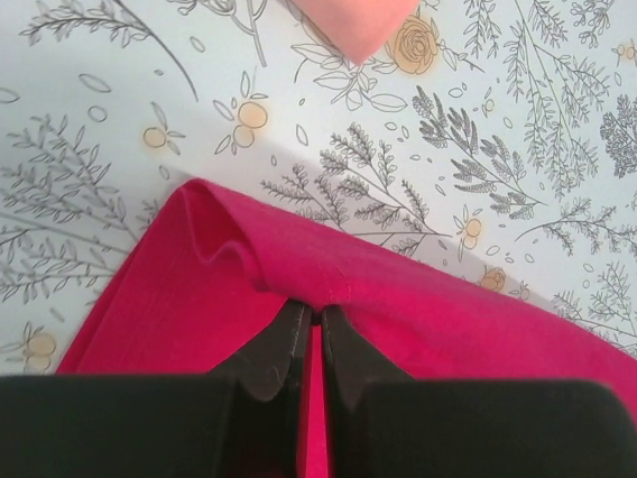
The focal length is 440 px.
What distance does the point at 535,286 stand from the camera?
278 mm

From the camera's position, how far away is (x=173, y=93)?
0.180 meters

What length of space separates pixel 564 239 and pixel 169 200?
0.240 metres

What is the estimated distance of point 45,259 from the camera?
0.572ft

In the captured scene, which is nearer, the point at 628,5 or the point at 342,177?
the point at 342,177

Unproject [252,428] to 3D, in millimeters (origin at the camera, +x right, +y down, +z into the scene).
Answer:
(-7, 19, 44)

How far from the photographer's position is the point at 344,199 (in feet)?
0.714

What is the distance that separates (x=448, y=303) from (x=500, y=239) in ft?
0.257

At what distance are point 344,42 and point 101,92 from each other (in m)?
0.101

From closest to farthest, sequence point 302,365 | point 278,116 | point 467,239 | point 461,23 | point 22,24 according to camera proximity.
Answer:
point 302,365 → point 22,24 → point 278,116 → point 461,23 → point 467,239

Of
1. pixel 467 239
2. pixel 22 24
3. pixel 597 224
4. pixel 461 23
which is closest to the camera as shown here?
pixel 22 24

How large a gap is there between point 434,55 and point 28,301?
215 mm

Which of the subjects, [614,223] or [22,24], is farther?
[614,223]

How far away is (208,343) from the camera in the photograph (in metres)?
0.202

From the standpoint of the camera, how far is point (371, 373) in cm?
8.0

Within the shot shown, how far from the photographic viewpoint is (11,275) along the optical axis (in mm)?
171

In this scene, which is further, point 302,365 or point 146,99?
point 146,99

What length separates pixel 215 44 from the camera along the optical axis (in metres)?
0.183

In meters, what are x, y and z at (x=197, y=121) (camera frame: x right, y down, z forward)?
(-0.051, -0.049, 0.186)

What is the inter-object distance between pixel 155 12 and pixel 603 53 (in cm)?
25.2

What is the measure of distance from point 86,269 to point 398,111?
0.526 ft

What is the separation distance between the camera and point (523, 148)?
0.253 m

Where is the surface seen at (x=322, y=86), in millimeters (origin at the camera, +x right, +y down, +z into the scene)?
(2, -70, 203)
